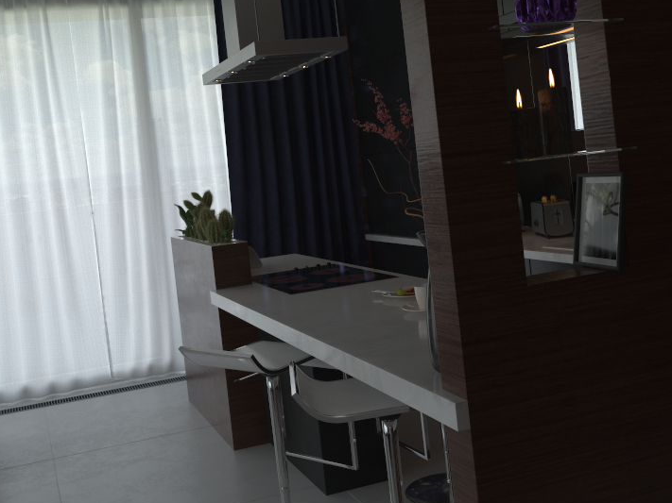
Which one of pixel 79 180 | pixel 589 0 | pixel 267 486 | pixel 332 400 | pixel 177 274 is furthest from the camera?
pixel 79 180

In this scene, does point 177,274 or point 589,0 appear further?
point 177,274

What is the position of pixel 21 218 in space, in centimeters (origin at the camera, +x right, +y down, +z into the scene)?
(-198, -21, 516)

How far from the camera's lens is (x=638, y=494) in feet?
6.54

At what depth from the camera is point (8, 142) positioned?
5.11 metres

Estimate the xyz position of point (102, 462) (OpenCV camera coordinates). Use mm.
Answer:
(-1103, 995, 3990)

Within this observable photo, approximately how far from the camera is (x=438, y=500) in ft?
10.4

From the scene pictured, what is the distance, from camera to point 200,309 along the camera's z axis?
169 inches

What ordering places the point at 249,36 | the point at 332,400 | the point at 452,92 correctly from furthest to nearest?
the point at 249,36, the point at 332,400, the point at 452,92

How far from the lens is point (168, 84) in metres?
5.53

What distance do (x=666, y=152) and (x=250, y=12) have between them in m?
2.69

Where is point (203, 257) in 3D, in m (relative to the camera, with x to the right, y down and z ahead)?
(-0.65, 0.03, 4.06)

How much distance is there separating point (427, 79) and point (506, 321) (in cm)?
55

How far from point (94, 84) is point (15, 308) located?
5.00ft

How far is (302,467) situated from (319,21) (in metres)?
3.35

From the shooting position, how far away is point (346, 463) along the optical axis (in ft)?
10.2

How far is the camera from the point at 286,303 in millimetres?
3306

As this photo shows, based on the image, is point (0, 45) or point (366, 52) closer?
point (0, 45)

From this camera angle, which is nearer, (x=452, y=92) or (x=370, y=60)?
(x=452, y=92)

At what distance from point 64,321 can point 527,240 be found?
2940 mm

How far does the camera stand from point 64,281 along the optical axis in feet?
17.5

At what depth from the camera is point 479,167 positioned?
180 cm

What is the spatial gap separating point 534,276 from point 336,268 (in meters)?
2.27
